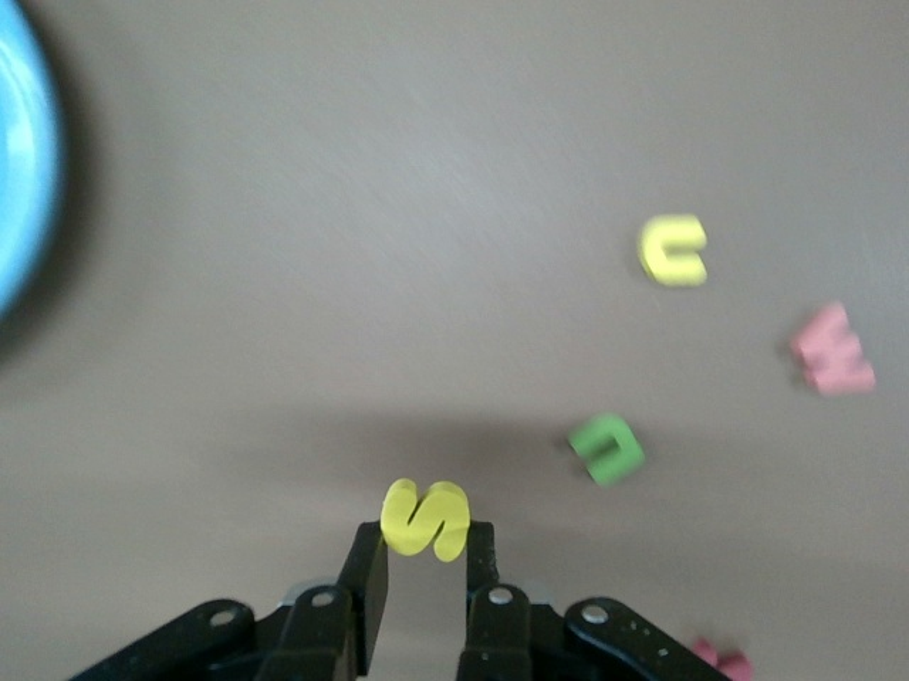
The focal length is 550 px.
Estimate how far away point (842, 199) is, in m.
0.23
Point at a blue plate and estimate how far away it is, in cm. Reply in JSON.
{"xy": [30, 117], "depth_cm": 20.0}
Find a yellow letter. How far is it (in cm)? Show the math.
Pixel: (412, 521)
Edges: (383, 512), (468, 525)
Apparent size = √((468 − 383)² + (525 − 512)²) = 86 px
Real size ≈ 2.4 cm
Distance = focal length × real size ÷ apparent size = 550 × 2.4 ÷ 86 = 15.3 cm
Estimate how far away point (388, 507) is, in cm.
15.1
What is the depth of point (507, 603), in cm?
11.5
